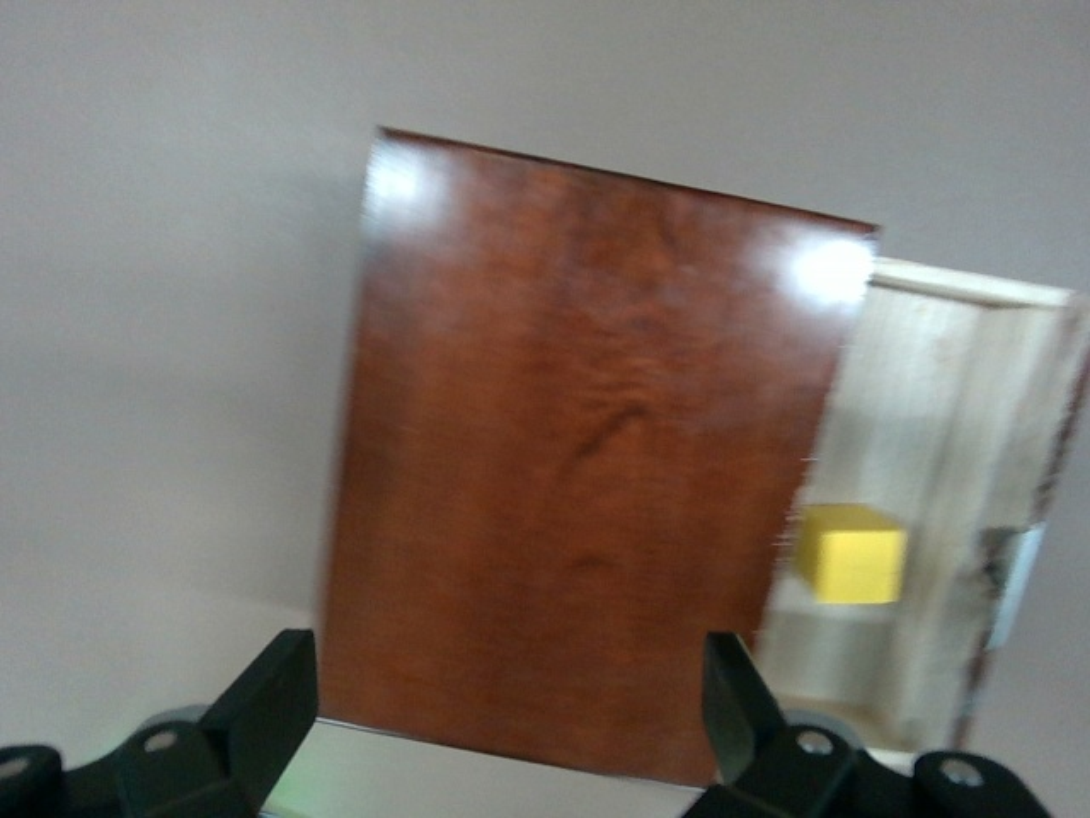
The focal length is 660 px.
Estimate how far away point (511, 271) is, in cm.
34.2
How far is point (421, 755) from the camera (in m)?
0.65
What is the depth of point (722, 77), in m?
0.51
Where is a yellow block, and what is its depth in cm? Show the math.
Pixel: (849, 554)
Edges: (849, 505), (849, 602)
Size in pixels = 602 - 505 = 97 px
Real size ≈ 6.5 cm
Depth = focal length * real size / size in pixels = 660 * 6.5 / 97 = 44.2 cm
